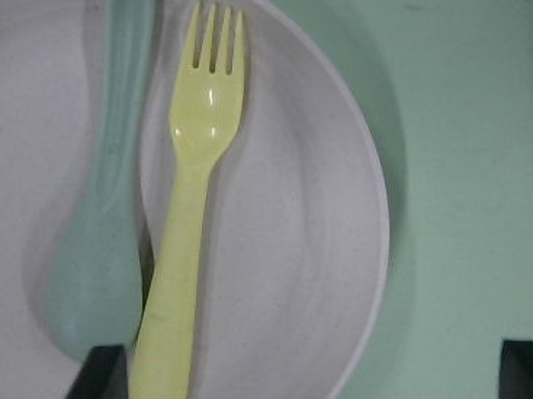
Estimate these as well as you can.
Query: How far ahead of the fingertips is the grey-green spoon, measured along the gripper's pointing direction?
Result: 87 mm.
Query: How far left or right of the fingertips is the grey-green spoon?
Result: Left: 74 mm.
